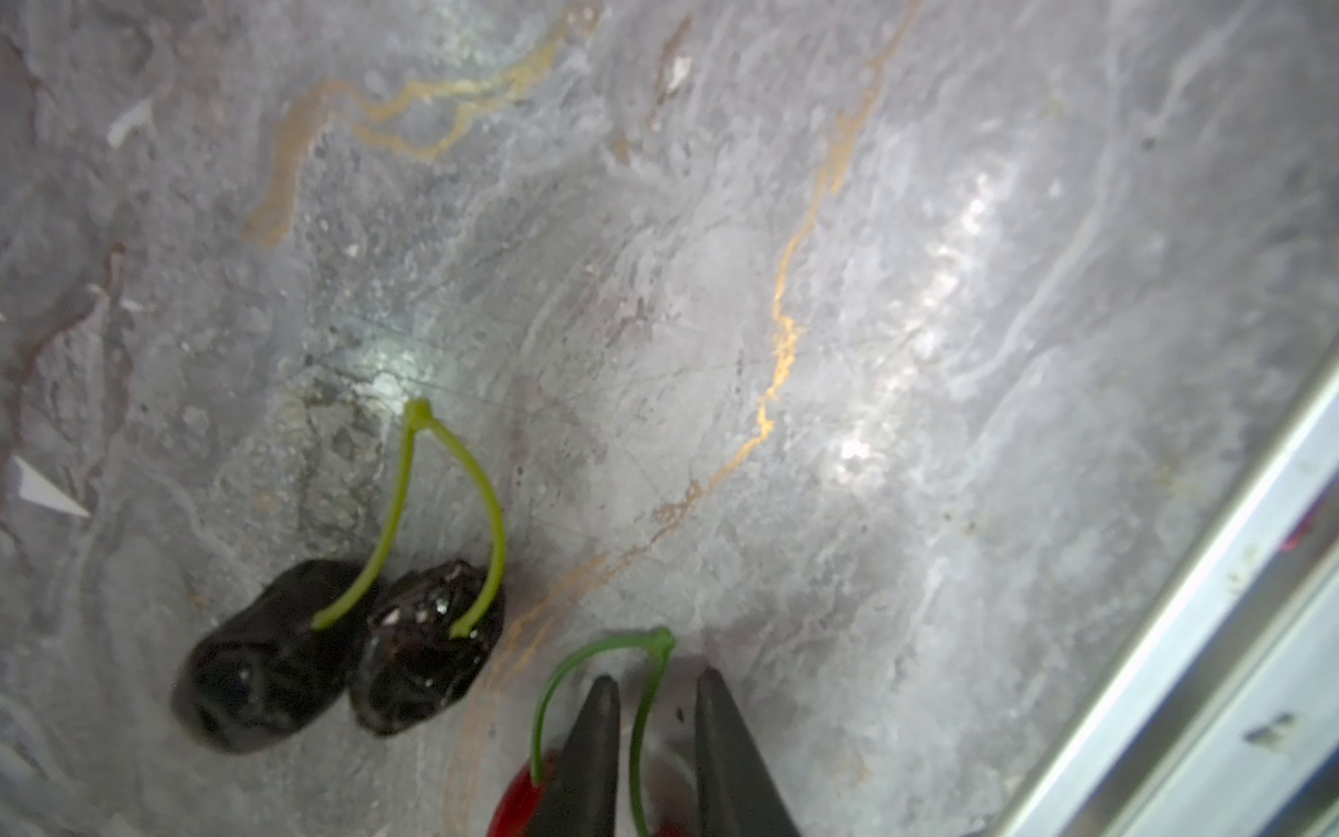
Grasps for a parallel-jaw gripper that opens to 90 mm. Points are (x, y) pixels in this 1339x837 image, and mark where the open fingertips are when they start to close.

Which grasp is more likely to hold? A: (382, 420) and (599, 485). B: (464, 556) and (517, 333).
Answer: A

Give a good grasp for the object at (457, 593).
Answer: [[250, 455], [490, 759]]

